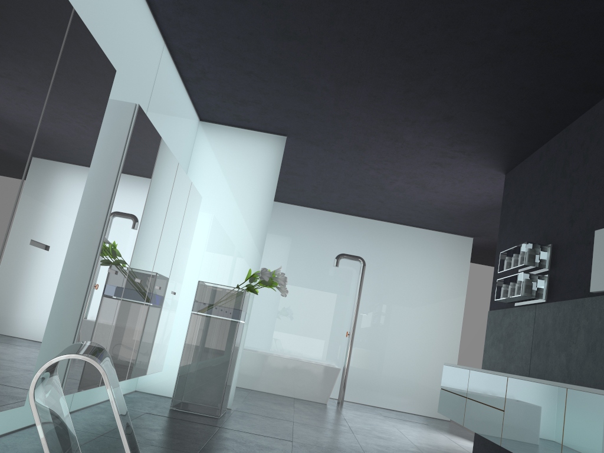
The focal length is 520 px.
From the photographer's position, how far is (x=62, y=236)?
321cm

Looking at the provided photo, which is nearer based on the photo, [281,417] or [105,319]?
[105,319]

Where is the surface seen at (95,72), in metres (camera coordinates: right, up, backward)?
(-1.28, 1.02, -3.24)

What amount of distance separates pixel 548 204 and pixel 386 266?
536 cm

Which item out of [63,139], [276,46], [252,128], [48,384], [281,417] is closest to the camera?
[48,384]

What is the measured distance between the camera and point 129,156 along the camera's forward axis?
404 centimetres

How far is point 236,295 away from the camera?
6.20 m

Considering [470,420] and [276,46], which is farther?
[276,46]

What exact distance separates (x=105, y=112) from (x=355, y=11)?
220cm

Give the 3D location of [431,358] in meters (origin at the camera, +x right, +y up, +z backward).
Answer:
(2.63, -2.44, -10.61)

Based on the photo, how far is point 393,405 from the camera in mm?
10422

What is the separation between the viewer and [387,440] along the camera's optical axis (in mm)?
6652

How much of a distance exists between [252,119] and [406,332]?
580cm

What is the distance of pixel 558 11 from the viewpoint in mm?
3938

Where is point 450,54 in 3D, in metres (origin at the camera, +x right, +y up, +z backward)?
(1.35, 1.66, -4.74)

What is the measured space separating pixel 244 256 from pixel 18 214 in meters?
4.45

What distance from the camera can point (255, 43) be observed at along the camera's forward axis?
204 inches

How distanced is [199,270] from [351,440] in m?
2.90

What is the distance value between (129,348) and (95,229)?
1.52 m

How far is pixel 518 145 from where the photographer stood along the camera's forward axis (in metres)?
6.32

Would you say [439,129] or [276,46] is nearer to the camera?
[276,46]

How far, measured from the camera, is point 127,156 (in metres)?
4.00

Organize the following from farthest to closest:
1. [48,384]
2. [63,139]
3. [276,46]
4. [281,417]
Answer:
[281,417] > [276,46] > [63,139] > [48,384]
